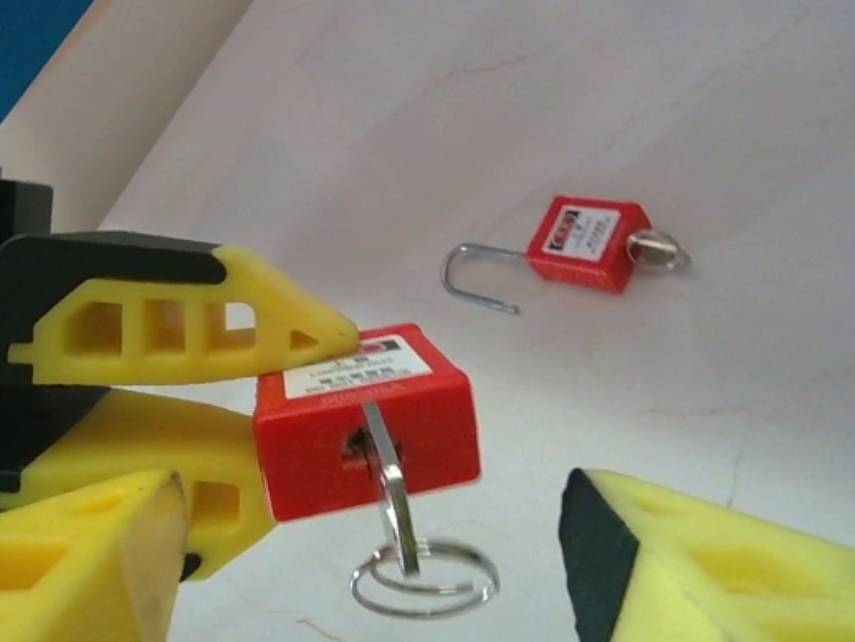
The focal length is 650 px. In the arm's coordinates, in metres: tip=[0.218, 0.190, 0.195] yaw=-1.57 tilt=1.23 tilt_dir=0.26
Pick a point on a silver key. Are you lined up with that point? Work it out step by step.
Silver key: pixel (389, 492)
Spot straight below the gripper: (405, 518)
Offset right in the image ~ -0.002 m
Offset up in the image ~ 0.004 m
Image right, in the arm's axes = (cos(yaw), sin(yaw)) = (cos(-1.57), sin(-1.57)) = (0.001, -1.000)
Image up, in the arm's axes = (-sin(yaw), cos(yaw)) = (1.000, 0.001)
Move = offset right * image right + offset up * image up = -0.002 * (0.001, -1.000) + 0.004 * (1.000, 0.001) = (0.004, 0.002) m
New position = tip + move = (0.218, 0.190) + (0.004, 0.002) = (0.222, 0.192) m
Distance to move = sqrt(0.004**2 + 0.002**2) = 0.004 m
Lined up (within 0.02 m)? 0.004 < 0.02, so yes
